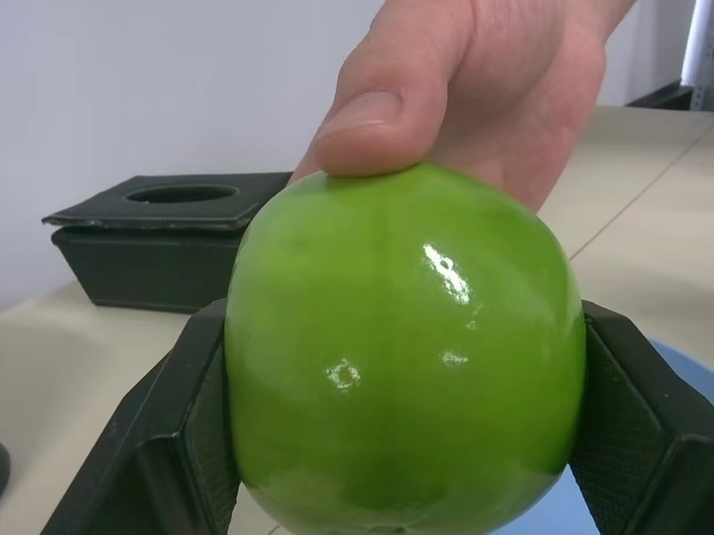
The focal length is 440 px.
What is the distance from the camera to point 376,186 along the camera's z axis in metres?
0.07

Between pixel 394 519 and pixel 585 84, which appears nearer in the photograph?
pixel 394 519

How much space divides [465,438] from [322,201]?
0.141 feet

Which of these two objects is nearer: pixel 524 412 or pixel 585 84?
pixel 524 412

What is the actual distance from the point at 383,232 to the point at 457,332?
19mm

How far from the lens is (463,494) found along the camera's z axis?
65 mm

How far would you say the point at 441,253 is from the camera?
6.6 cm

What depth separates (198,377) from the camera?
65 millimetres

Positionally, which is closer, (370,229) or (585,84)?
(370,229)

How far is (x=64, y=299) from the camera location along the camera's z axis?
450mm

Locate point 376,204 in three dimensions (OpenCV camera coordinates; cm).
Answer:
(0.3, -1.0, 7.1)

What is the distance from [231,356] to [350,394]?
0.84 inches

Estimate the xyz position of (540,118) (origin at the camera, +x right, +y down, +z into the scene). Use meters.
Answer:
(0.059, -0.049, 0.142)

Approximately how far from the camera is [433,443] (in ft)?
0.20

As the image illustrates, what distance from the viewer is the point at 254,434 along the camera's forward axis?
0.220 feet

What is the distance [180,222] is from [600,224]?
0.37 metres

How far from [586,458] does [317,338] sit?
5.1 cm

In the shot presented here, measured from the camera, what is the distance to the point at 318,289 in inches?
2.55

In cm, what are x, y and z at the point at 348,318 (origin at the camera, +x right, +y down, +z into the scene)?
(-0.1, 0.7, 6.3)

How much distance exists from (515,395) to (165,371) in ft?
0.17

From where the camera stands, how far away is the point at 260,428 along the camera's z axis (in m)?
0.07
